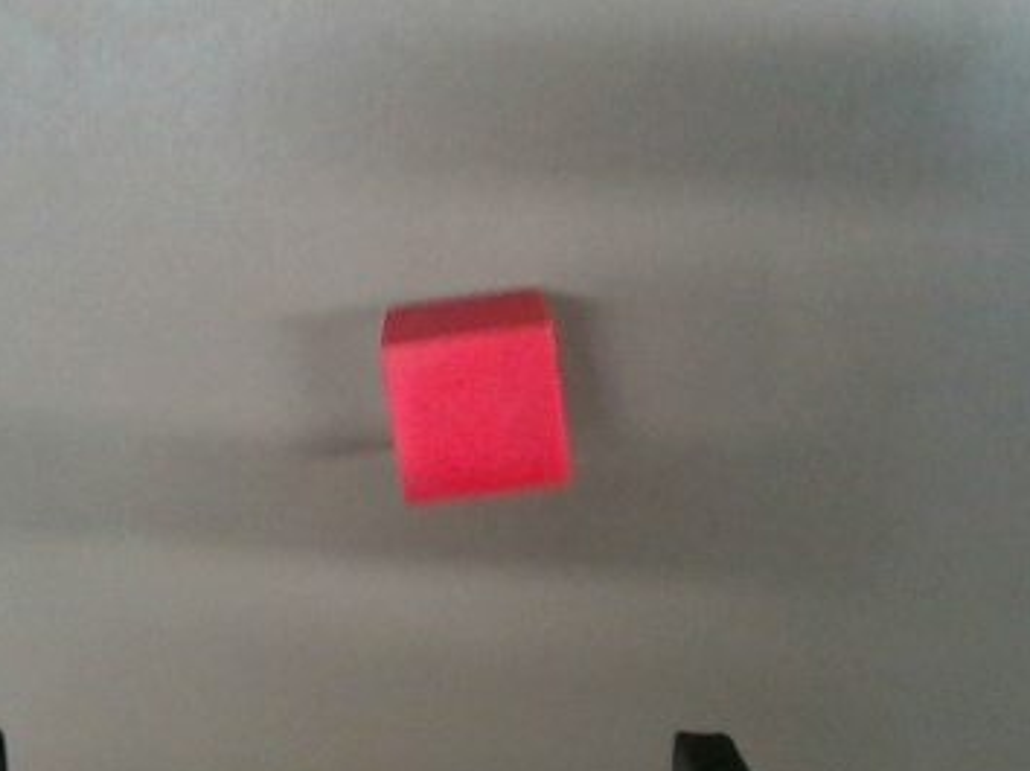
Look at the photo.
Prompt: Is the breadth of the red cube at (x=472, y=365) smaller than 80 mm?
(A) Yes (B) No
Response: (A)

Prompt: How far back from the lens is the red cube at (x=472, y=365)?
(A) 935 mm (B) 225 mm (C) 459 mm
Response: (B)

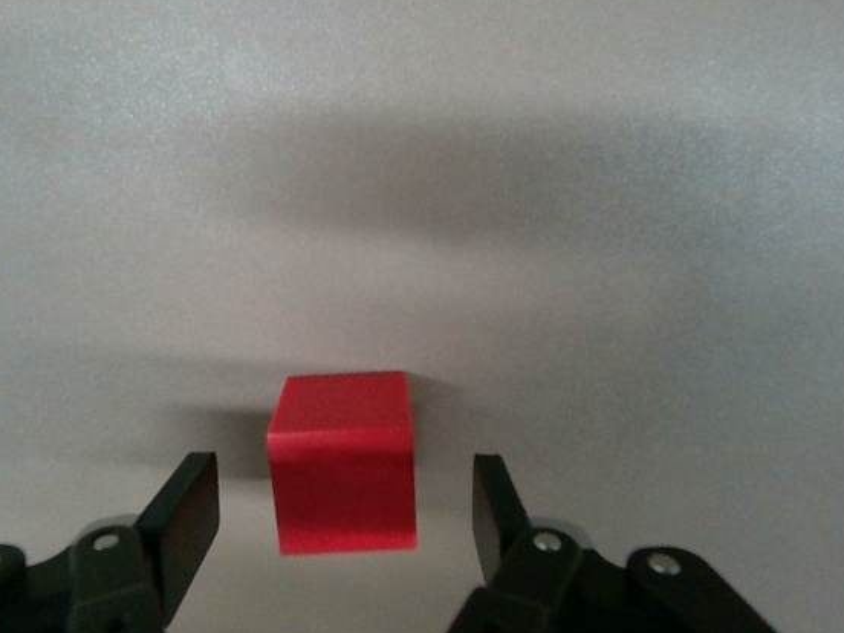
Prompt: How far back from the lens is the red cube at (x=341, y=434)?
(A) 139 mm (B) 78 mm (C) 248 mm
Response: (A)

